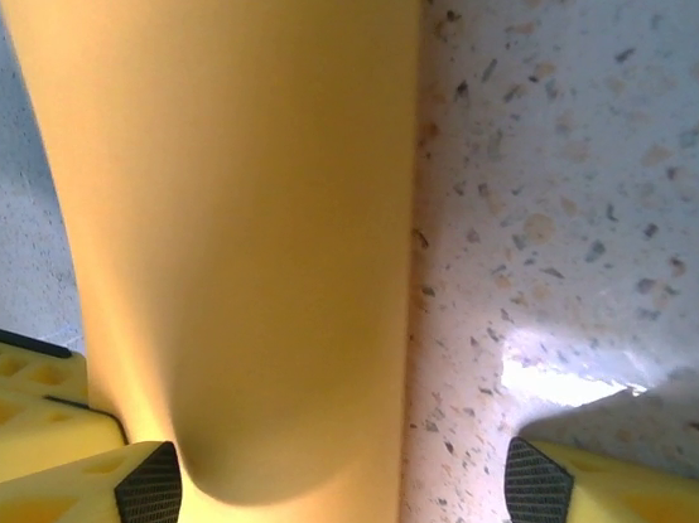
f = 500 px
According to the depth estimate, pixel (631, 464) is 7.7cm from the camera.
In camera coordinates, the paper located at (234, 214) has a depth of 7.5cm.
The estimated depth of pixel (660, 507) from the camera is 6.7cm.
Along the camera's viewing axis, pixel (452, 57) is 8.0cm out.
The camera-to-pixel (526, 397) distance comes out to 8.8cm.
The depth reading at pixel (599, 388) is 7.8cm.
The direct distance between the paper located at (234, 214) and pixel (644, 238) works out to 5.8cm.
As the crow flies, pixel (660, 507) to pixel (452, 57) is 7.3cm.
